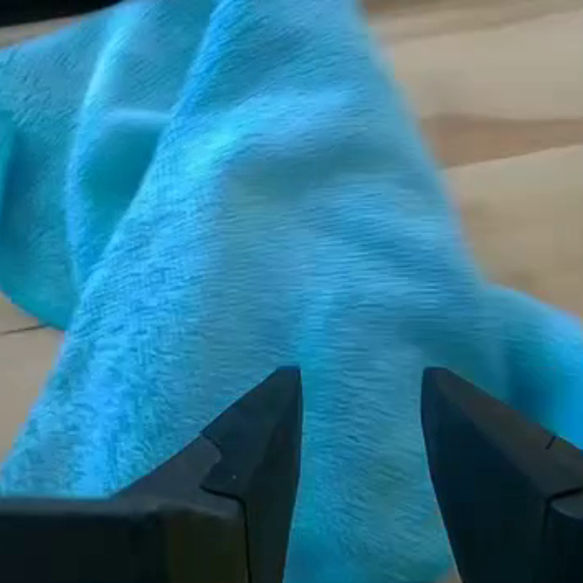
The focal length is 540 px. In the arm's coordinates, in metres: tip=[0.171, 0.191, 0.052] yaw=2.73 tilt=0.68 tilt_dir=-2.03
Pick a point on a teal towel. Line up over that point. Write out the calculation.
Teal towel: at (177, 156)
Spot straight below the gripper: (356, 414)
Gap right in the image ≈ -0.050 m
Gap up in the image ≈ 0.072 m
Image right, in the arm's axes = (cos(yaw), sin(yaw)) = (cos(2.73), sin(2.73)) = (-0.916, 0.400)
Image up, in the arm's axes = (-sin(yaw), cos(yaw)) = (-0.400, -0.916)
Move = gap right · image right + gap up · image up = -0.050 · (-0.916, 0.400) + 0.072 · (-0.400, -0.916) = (0.017, -0.086) m
Target = tip + move = (0.171, 0.191) + (0.017, -0.086) = (0.188, 0.105) m
Distance to move = √(0.017² + (-0.086)²) = 0.088 m
Lined up to begin with (within 0.02 m)? 0.088 ≥ 0.02, so no
